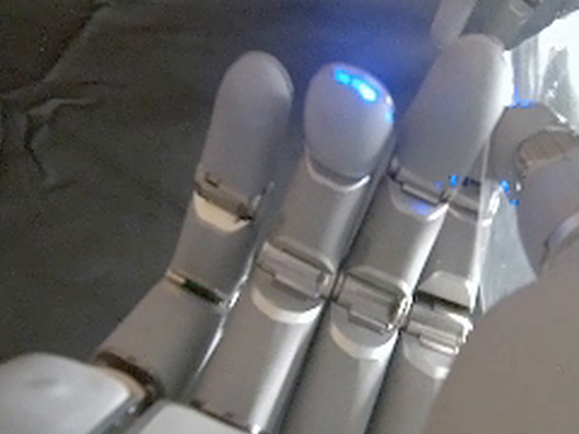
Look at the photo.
Operator: Between pixel (240, 42) and pixel (310, 302), which is nearer the lens?
Robot: pixel (310, 302)
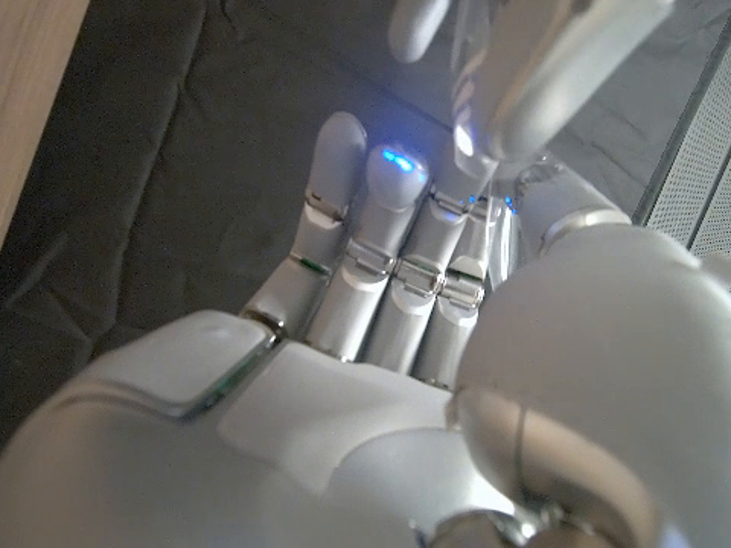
Operator: Between pixel (96, 248) and pixel (413, 277), which is nearer the lens?
Robot: pixel (413, 277)
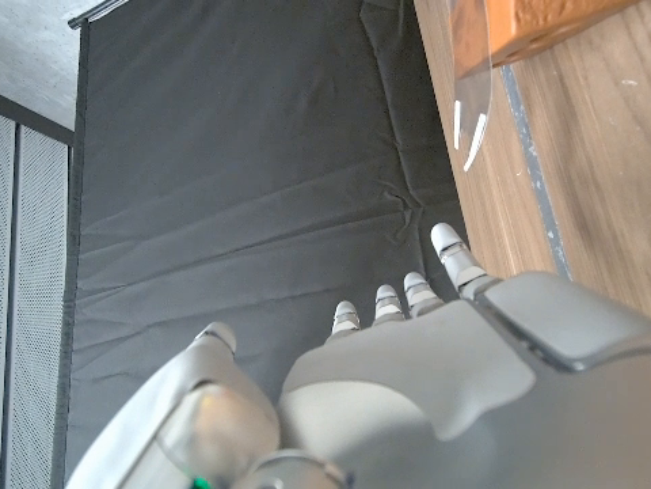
Operator: Between pixel (44, 249) and pixel (361, 317), which is nearer the lens?
Robot: pixel (361, 317)
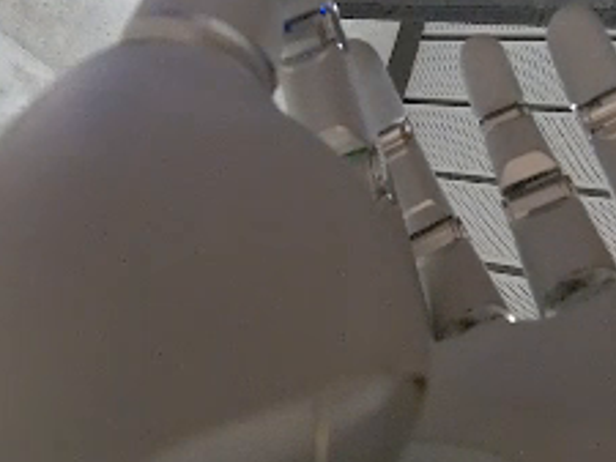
Operator: Between pixel (403, 50) and pixel (9, 99), which is nearer the lens?
Robot: pixel (9, 99)
